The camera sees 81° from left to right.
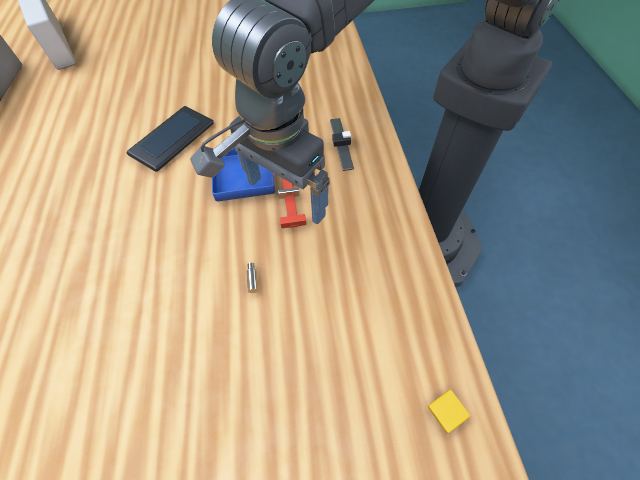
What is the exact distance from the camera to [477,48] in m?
0.848

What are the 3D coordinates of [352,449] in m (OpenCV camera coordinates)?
(0.052, 0.335, 0.602)

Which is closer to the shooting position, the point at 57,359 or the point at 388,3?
the point at 57,359

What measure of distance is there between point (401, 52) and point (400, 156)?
5.861 ft

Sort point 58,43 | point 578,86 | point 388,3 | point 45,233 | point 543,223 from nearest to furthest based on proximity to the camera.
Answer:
point 45,233 → point 58,43 → point 543,223 → point 578,86 → point 388,3

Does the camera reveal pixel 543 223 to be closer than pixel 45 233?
No

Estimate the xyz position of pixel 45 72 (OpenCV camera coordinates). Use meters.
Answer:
(-0.825, -0.504, 1.131)

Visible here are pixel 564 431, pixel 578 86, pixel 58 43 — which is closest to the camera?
pixel 58 43

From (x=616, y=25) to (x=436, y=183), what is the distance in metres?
1.899

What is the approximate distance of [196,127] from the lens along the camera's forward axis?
972mm

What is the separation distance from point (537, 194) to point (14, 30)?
2.170m

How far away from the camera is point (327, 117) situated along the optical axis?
1.006m

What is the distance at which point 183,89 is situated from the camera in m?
1.077

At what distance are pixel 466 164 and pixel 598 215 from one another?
1044 mm

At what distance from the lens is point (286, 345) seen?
2.265 ft

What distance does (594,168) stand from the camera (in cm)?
185.9

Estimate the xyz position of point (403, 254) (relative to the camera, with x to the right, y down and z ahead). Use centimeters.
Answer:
(17.4, 3.0, 78.5)

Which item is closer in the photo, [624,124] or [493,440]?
[493,440]

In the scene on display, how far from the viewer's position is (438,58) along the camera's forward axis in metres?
2.346

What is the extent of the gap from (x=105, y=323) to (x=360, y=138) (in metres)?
0.707

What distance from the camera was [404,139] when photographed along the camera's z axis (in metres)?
1.986

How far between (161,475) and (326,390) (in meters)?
0.287

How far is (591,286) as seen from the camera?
1534 mm
